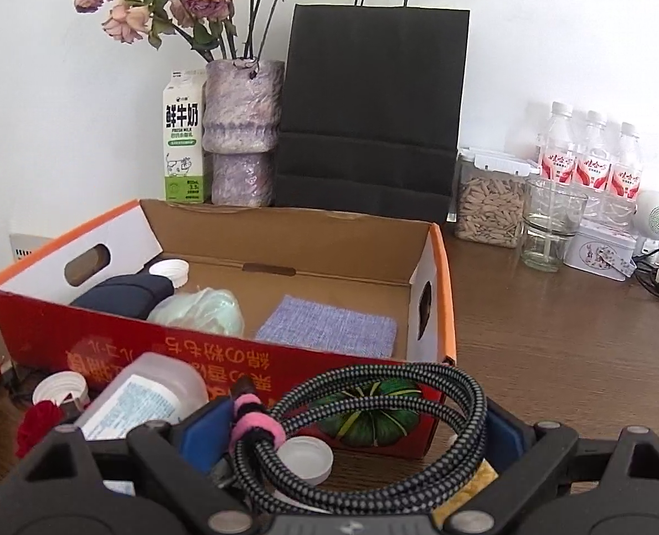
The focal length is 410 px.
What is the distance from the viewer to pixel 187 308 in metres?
0.25

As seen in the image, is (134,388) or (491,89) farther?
(491,89)

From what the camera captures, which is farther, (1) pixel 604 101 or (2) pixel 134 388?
(1) pixel 604 101

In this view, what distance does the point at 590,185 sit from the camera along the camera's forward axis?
1.744ft

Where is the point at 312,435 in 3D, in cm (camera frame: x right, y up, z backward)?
(-1.0, -9.3, -21.6)

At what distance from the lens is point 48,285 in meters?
0.29

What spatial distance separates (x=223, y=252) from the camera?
1.455ft

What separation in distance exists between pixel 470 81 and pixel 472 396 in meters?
0.60

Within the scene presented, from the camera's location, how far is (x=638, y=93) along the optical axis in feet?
1.62

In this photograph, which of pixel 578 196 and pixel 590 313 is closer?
pixel 590 313

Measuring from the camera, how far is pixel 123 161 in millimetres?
811

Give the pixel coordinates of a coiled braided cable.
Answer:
(380, 436)

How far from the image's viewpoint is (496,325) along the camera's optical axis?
14.13 inches

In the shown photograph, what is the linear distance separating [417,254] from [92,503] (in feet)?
1.23

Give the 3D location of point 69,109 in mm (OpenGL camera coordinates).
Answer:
(-630, 396, -800)

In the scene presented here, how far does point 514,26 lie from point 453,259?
0.40m

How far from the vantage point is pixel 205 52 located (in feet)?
1.85

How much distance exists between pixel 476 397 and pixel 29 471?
0.392ft
